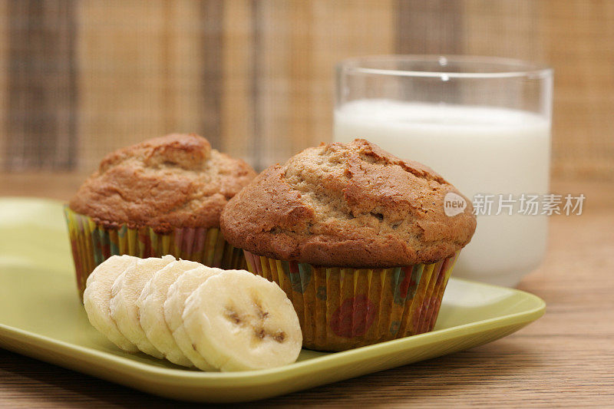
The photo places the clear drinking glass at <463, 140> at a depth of 44.0 cm.
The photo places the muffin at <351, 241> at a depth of 36.3 cm.
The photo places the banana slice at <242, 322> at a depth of 33.9 cm.
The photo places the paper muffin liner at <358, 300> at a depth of 37.2 cm.
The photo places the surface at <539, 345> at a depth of 40.2 cm.
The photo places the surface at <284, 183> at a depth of 38.0 cm.
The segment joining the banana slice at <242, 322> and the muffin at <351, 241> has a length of 4.4 cm.
